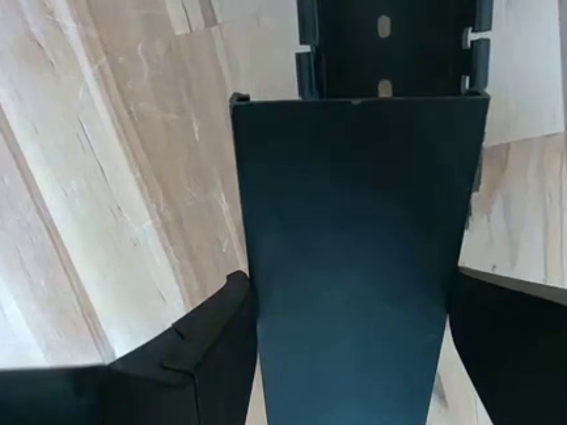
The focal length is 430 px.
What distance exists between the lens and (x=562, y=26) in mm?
138

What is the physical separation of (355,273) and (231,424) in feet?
0.14

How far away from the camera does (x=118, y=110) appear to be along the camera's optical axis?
182mm

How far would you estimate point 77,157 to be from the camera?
193 mm

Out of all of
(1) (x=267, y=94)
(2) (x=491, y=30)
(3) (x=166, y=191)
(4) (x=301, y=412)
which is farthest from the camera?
(3) (x=166, y=191)

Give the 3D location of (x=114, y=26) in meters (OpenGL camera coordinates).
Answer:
(-0.065, 0.072, -0.170)

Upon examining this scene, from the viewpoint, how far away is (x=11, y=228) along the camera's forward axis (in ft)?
0.70

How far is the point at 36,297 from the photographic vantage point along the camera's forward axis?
22.7 cm

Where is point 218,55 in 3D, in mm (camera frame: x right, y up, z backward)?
(-25, 60, -165)

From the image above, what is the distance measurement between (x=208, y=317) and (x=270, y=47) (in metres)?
0.11

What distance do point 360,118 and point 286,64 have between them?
0.09 meters

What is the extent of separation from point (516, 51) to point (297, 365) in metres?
0.13

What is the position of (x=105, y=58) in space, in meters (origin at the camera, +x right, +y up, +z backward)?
(-0.070, 0.061, -0.175)

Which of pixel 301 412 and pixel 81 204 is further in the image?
pixel 81 204

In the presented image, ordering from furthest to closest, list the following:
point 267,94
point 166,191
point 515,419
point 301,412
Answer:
point 166,191
point 267,94
point 301,412
point 515,419

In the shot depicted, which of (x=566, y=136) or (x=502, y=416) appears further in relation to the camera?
(x=566, y=136)

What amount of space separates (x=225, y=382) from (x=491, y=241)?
134 millimetres

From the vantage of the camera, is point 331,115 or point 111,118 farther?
point 111,118

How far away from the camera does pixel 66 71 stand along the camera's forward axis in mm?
180

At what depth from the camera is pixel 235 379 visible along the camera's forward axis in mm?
81

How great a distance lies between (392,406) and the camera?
11.7cm

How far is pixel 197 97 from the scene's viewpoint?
17.3 cm

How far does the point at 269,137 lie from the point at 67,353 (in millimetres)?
209
